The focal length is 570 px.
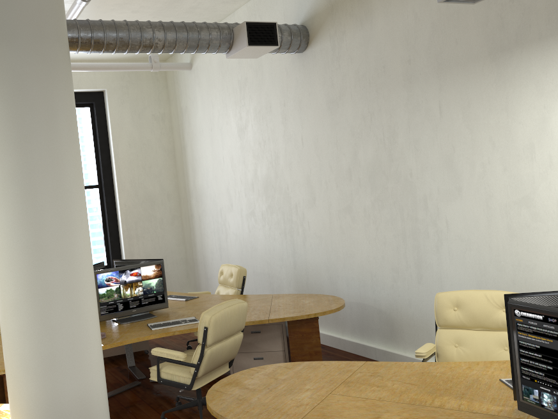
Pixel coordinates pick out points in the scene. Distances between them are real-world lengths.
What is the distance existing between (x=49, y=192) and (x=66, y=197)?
94 mm

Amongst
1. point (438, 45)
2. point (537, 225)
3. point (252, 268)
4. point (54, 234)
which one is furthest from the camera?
point (252, 268)

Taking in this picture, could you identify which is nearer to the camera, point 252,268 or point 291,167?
point 291,167

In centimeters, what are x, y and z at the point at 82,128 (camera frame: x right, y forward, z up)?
(-620, 1732, 261)

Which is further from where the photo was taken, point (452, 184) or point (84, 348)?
point (452, 184)

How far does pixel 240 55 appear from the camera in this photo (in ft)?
20.7

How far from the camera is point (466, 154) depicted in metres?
5.18

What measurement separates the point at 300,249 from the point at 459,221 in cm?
237

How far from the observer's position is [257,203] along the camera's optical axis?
799cm

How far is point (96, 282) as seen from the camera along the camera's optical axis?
5.36 m

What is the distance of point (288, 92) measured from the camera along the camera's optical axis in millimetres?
7133

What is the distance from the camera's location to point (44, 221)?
2626 millimetres

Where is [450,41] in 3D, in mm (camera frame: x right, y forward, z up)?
(1416, 5186, 1414)

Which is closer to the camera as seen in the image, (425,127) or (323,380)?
(323,380)

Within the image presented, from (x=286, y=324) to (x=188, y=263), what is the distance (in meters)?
4.57

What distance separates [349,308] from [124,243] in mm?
4553

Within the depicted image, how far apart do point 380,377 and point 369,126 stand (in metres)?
3.18

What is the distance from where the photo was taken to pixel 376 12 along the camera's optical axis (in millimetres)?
5836

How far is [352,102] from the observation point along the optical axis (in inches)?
245

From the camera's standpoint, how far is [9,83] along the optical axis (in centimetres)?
257

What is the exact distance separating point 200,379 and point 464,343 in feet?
6.53

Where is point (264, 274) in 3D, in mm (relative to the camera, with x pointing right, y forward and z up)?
(-213, 8041, -903)

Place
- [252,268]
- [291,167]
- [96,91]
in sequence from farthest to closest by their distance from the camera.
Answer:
1. [96,91]
2. [252,268]
3. [291,167]
